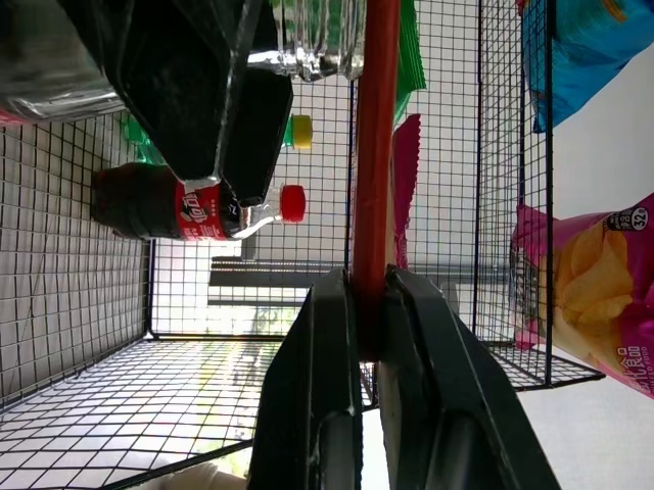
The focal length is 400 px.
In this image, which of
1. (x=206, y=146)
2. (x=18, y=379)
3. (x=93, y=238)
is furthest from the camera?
(x=93, y=238)

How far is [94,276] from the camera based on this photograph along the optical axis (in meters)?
0.312

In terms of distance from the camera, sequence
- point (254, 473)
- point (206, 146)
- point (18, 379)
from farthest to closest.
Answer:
point (18, 379) → point (206, 146) → point (254, 473)

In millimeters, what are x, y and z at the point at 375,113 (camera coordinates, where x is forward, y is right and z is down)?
(81, 10, -26)

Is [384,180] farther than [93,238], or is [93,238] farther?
[93,238]

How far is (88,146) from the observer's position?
0.299 m

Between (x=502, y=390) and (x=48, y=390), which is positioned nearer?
(x=502, y=390)

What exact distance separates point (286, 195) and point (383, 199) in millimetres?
243

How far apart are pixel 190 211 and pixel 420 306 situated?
0.256 metres

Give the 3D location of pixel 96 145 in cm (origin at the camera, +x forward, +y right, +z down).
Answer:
(31.1, -17.8, -7.8)

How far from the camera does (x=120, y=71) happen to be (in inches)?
2.52

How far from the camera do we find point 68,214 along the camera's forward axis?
274mm

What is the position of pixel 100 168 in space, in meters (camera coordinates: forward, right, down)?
(0.321, -0.180, -0.061)

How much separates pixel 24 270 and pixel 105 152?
13.3cm

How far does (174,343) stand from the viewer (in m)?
0.467

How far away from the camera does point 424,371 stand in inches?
2.51

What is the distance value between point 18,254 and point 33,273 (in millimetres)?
17

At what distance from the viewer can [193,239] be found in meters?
0.315

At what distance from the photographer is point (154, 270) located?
0.484 meters

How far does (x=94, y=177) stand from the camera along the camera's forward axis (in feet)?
1.022

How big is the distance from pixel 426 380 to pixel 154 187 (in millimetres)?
288

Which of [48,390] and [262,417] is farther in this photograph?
[48,390]
